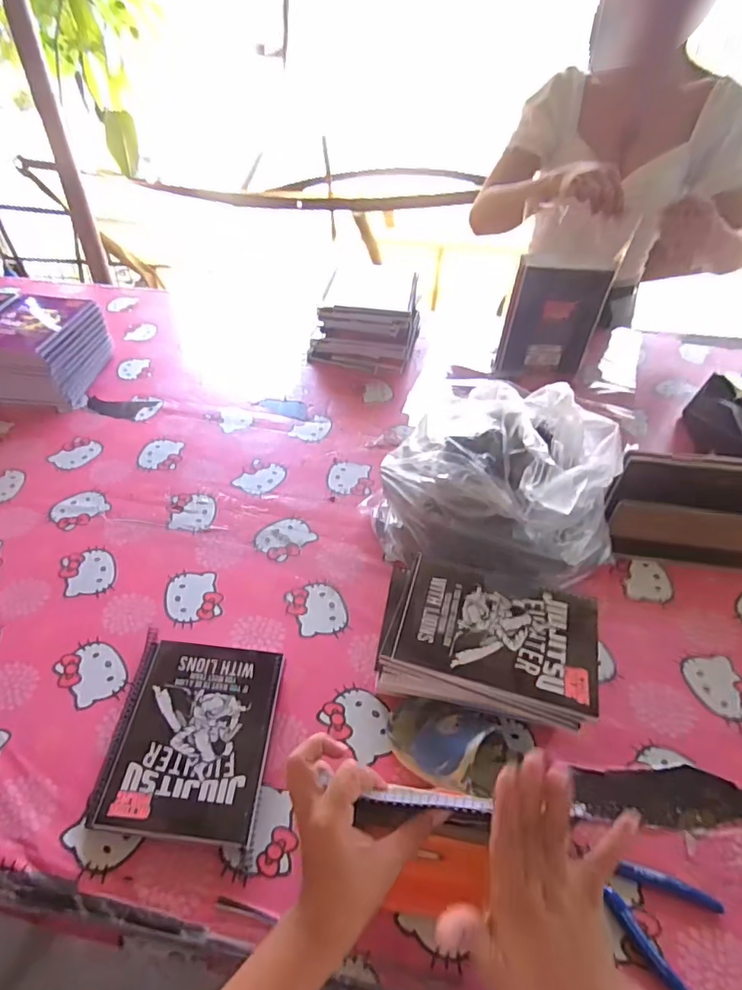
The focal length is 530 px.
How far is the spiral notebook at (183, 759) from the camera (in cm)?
56.2
